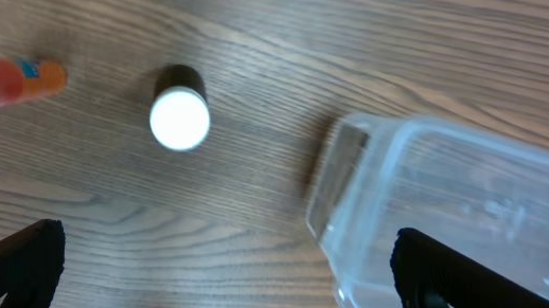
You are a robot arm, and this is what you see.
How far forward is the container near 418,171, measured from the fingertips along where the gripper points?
18.6 centimeters forward.
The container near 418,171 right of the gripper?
Yes
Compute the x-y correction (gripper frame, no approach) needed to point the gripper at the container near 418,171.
17.2 centimeters right, 10.7 centimeters down.
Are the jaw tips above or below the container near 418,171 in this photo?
Below.
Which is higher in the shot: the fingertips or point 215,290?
The fingertips.
